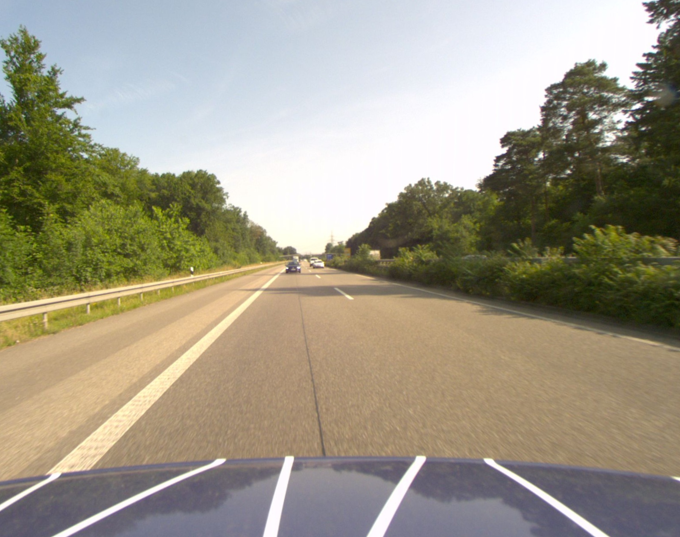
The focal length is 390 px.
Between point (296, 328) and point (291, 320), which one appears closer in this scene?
point (296, 328)

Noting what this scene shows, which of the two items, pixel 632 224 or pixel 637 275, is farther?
pixel 632 224

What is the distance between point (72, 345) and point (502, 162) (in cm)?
6349

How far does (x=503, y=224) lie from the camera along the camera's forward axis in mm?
68126

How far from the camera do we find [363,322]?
10030 millimetres

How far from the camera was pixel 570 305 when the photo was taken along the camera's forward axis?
10436 mm

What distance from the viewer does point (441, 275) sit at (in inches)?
764

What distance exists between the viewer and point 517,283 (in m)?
12.8

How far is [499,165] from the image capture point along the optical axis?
202 ft

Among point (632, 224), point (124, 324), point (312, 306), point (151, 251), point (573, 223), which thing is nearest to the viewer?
point (124, 324)

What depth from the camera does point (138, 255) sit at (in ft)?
70.4

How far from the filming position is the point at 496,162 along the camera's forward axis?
62831 millimetres

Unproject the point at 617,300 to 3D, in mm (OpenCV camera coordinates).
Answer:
(5814, 683, 9246)

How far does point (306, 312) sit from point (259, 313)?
4.80ft

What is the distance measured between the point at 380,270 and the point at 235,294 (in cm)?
1720

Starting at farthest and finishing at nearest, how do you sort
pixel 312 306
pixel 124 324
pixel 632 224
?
pixel 632 224 → pixel 312 306 → pixel 124 324

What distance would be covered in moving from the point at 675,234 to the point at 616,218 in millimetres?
6651

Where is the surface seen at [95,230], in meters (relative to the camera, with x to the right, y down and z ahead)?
(-11.96, -1.81, 17.37)

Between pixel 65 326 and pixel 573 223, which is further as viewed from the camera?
pixel 573 223

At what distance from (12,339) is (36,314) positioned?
3.27ft

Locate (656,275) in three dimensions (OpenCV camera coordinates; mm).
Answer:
(6425, 143, 9046)

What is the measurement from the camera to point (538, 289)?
462 inches

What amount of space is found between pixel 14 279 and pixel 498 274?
17212 millimetres
